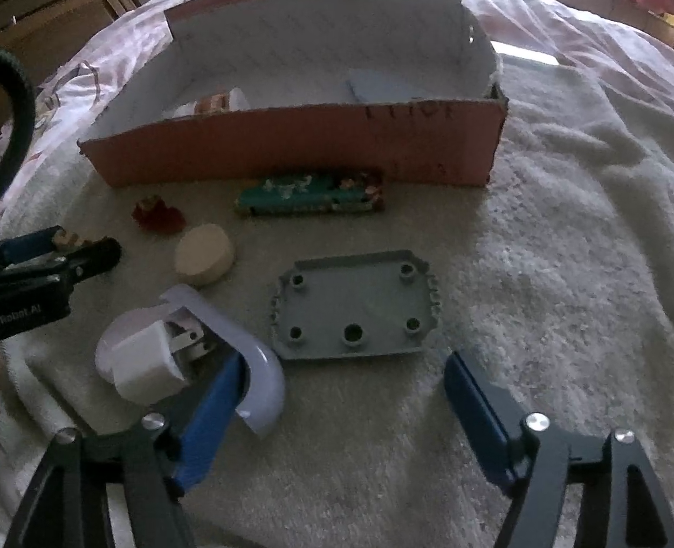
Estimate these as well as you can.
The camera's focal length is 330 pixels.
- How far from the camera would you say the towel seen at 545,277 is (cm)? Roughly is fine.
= 13
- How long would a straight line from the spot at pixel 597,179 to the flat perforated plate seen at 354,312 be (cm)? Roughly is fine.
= 17
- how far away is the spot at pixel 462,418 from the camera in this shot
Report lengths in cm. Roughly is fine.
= 9
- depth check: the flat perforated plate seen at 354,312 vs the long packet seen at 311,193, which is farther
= long packet
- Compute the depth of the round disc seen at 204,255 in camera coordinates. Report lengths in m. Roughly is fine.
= 0.15
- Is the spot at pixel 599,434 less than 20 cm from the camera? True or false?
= True.
